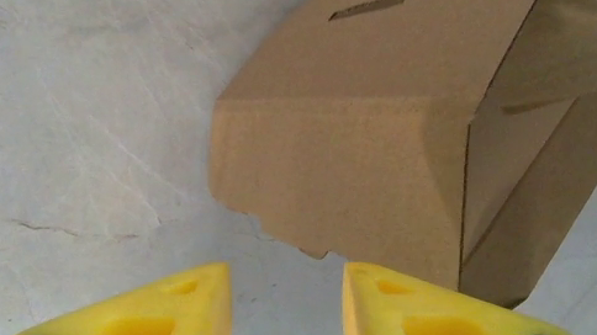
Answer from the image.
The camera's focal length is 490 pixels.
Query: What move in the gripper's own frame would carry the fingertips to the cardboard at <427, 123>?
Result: 3.1 cm to the right, 2.2 cm up and 2.7 cm forward.
